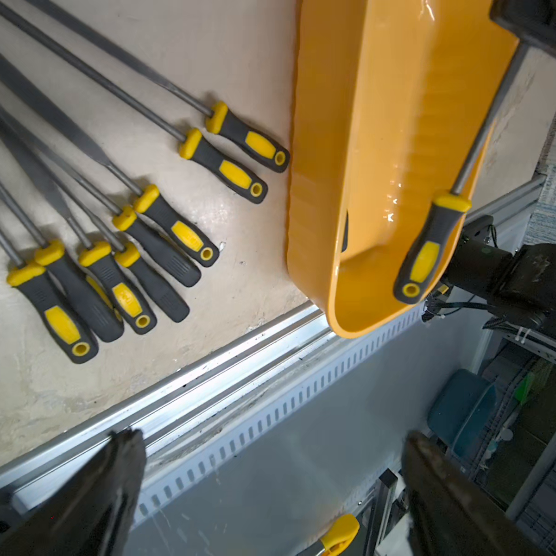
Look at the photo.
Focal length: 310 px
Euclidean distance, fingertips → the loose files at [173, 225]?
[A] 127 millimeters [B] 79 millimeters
A
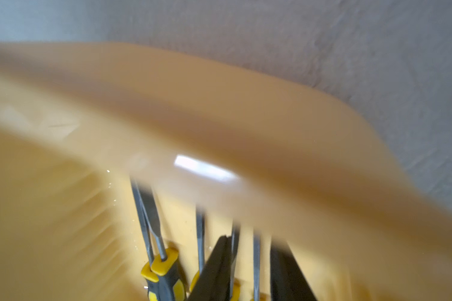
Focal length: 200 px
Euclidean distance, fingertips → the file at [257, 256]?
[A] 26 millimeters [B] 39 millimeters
A
